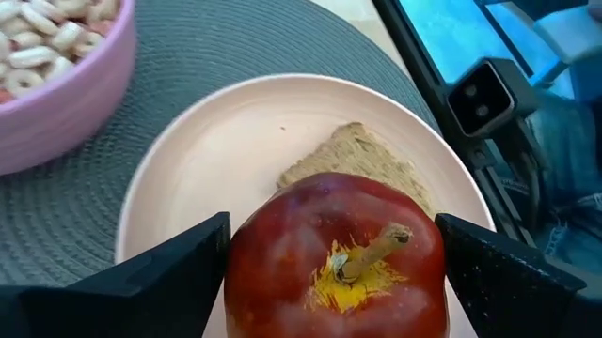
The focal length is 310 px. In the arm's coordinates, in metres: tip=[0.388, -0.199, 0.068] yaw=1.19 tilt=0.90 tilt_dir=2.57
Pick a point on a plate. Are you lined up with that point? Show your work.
Plate: at (217, 151)
Where the gripper would land if lowered straight down: (331, 225)
Offset right in the image ≈ -0.048 m
Offset up in the image ≈ 0.061 m
Image right, in the arm's axes = (cos(yaw), sin(yaw)) = (cos(1.19), sin(1.19)) = (0.372, 0.928)
Image up, in the arm's axes = (-sin(yaw), cos(yaw)) = (-0.928, 0.372)
Move = offset right * image right + offset up * image up = -0.048 * (0.372, 0.928) + 0.061 * (-0.928, 0.372) = (-0.074, -0.022) m
Target = tip + move = (0.388, -0.199) + (-0.074, -0.022) = (0.314, -0.221) m
Length of the move = sqrt((-0.074)^2 + (-0.022)^2) = 0.077 m
Lined up (within 0.02 m)? 0.077 >= 0.02, so no
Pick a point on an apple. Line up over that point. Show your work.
Apple: at (334, 253)
Where the gripper would land if lowered straight down: (331, 225)
Offset right in the image ≈ -0.007 m
Offset up in the image ≈ -0.016 m
Image right, in the arm's axes = (cos(yaw), sin(yaw)) = (cos(1.19), sin(1.19)) = (0.372, 0.928)
Image up, in the arm's axes = (-sin(yaw), cos(yaw)) = (-0.928, 0.372)
Move = offset right * image right + offset up * image up = -0.007 * (0.372, 0.928) + (-0.016) * (-0.928, 0.372) = (0.012, -0.012) m
Target = tip + move = (0.388, -0.199) + (0.012, -0.012) = (0.400, -0.211) m
Length of the move = sqrt(0.012^2 + (-0.012)^2) = 0.017 m
Lined up already (within 0.02 m)? 0.017 < 0.02, so yes
